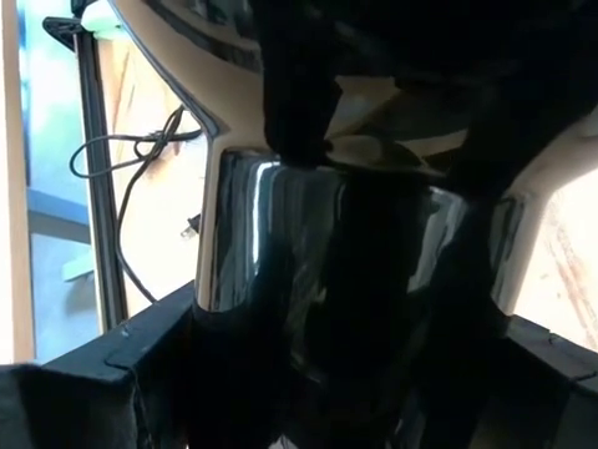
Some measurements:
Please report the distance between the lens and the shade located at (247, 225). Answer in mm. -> 73 mm
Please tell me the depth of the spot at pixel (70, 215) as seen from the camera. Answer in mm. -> 963 mm
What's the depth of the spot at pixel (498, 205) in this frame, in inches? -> 2.8 in
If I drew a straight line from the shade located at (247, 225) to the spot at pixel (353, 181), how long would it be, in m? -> 0.020 m
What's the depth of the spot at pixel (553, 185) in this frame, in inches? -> 2.9 in
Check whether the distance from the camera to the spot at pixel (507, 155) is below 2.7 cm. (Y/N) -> N
